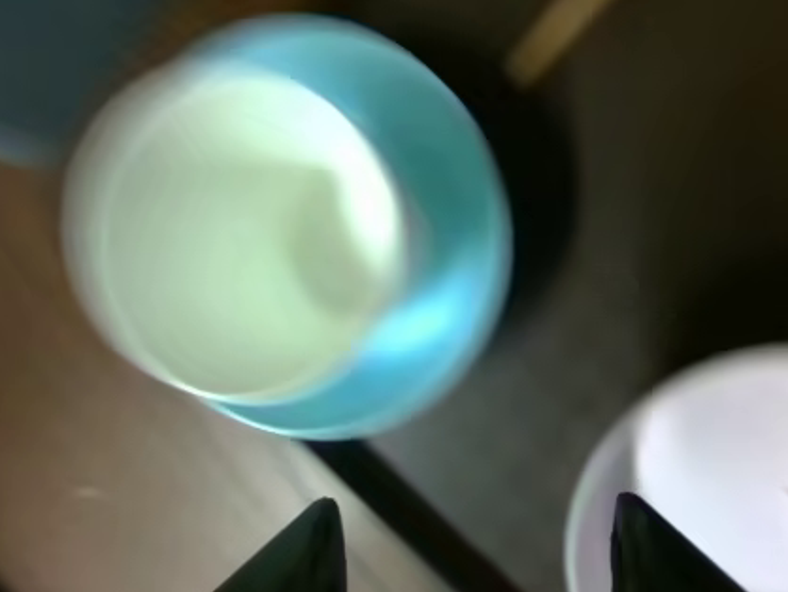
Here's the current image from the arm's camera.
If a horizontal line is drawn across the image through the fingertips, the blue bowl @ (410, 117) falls above it.
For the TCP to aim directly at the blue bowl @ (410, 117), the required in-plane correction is 1 inch left and 2 inches up.
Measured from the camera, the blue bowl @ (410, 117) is 7 inches away.
